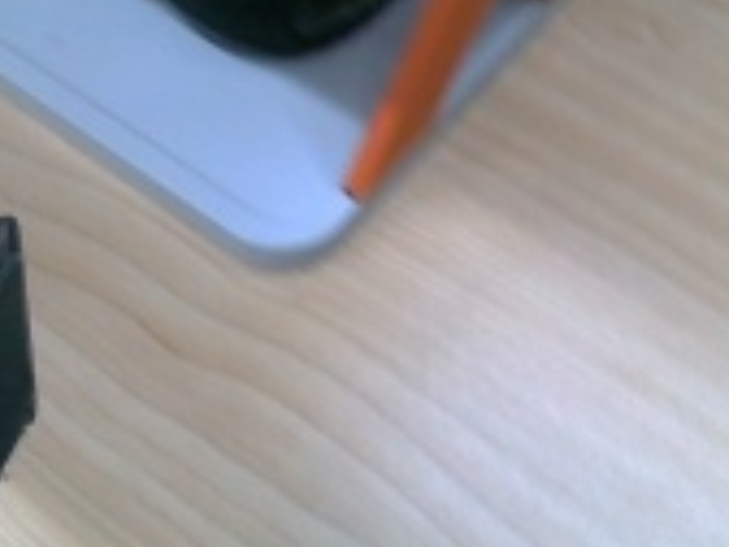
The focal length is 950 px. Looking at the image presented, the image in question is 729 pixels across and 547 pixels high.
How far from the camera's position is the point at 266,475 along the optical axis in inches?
9.41

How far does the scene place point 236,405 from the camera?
24.8 centimetres

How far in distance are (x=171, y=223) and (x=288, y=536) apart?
0.10 m

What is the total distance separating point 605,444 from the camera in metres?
0.25

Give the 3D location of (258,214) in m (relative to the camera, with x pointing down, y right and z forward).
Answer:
(-0.017, -0.030, 0.266)

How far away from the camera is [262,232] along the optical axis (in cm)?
26.2

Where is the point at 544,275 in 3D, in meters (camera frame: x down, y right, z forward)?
(0.000, 0.051, 0.276)

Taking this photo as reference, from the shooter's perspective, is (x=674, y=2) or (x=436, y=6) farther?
(x=674, y=2)

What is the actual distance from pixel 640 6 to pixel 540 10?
42 millimetres

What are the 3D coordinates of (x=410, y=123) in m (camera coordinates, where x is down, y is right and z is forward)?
(-0.042, 0.013, 0.265)

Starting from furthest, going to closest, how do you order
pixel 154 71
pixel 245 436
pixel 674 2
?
pixel 674 2 > pixel 154 71 > pixel 245 436

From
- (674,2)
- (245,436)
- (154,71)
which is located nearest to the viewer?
(245,436)

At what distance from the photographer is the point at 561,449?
0.25 metres

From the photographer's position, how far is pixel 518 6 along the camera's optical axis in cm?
31.7

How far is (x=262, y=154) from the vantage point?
0.28 metres

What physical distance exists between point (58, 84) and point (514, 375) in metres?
0.17

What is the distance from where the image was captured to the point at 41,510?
0.754 feet

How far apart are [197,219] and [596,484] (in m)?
0.13

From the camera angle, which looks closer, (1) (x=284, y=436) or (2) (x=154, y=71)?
(1) (x=284, y=436)

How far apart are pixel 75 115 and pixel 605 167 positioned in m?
0.17

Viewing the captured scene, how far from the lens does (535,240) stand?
0.922ft

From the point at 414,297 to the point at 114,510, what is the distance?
97mm

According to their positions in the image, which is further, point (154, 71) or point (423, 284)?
point (154, 71)
